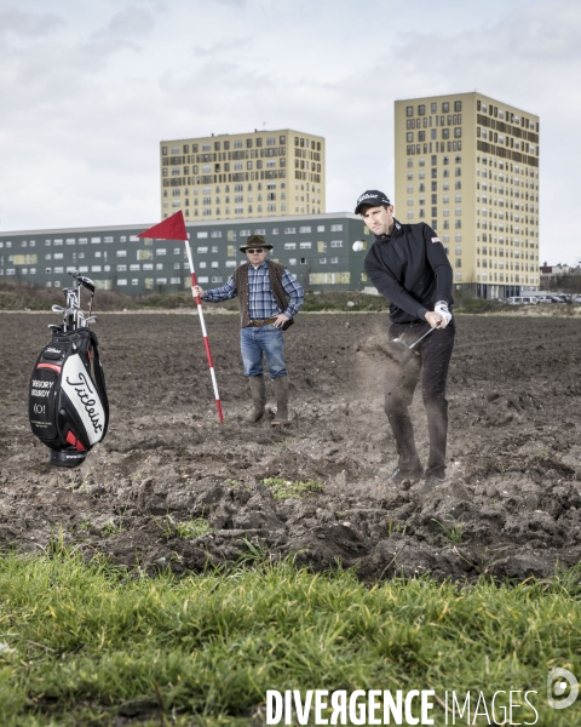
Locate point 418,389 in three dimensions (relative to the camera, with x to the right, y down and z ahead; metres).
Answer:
(1.65, 0.34, 12.17)

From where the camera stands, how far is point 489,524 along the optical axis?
239 inches

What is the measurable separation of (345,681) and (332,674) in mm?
59

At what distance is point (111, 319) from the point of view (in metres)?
43.3

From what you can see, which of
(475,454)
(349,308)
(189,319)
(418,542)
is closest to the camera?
(418,542)

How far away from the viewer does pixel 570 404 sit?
12148 mm

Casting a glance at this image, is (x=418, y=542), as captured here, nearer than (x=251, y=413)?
Yes

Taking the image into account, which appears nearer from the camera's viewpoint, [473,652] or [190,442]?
[473,652]

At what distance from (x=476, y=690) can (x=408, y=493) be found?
3.41 meters

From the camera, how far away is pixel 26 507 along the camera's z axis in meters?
6.75

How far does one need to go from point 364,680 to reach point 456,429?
669 cm

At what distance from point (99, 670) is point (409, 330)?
14.4ft

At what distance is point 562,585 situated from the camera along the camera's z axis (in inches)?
189

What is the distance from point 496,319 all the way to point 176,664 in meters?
42.9

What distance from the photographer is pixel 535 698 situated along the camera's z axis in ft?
11.5

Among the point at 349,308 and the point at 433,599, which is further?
the point at 349,308

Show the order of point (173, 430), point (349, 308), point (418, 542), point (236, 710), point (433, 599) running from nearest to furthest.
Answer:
1. point (236, 710)
2. point (433, 599)
3. point (418, 542)
4. point (173, 430)
5. point (349, 308)

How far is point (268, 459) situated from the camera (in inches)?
341

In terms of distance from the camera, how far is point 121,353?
20.9 meters

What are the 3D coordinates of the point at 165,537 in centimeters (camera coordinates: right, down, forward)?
(-79, 109, 590)

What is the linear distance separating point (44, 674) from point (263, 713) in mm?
936

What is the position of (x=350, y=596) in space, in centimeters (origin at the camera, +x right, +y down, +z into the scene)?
(28, 109, 438)

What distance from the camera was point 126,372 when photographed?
651 inches
